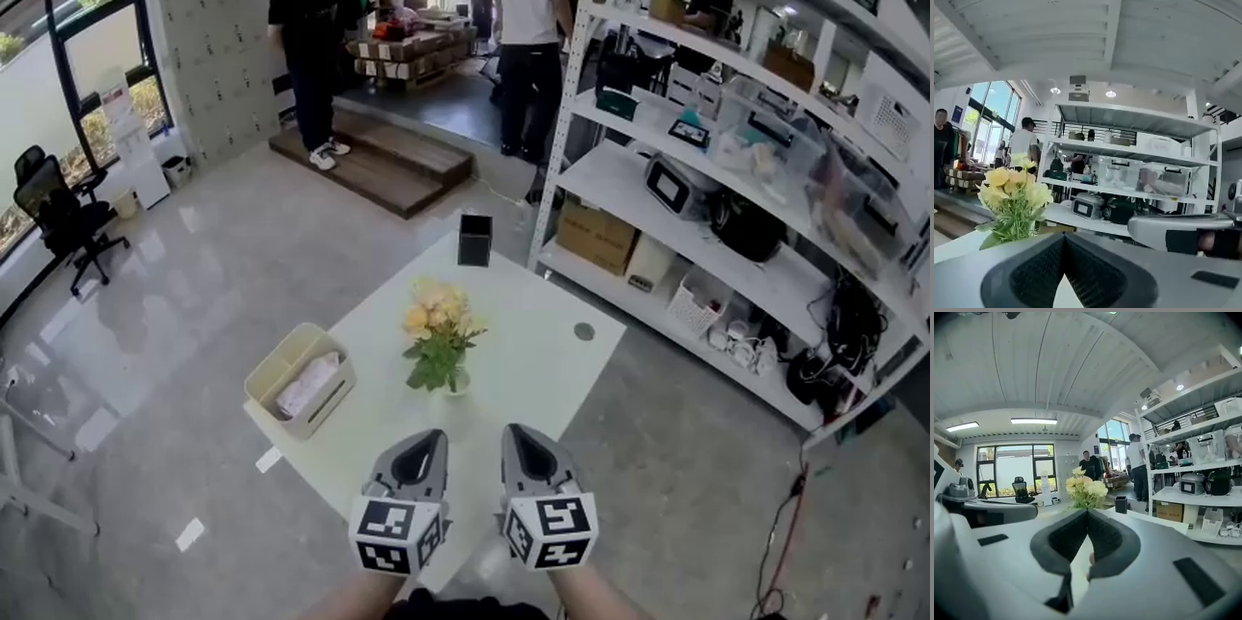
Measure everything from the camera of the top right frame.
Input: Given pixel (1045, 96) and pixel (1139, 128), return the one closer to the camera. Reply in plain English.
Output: pixel (1139, 128)
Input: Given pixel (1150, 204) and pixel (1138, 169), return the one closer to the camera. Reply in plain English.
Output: pixel (1138, 169)
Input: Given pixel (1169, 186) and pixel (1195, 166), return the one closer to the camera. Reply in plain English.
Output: pixel (1169, 186)
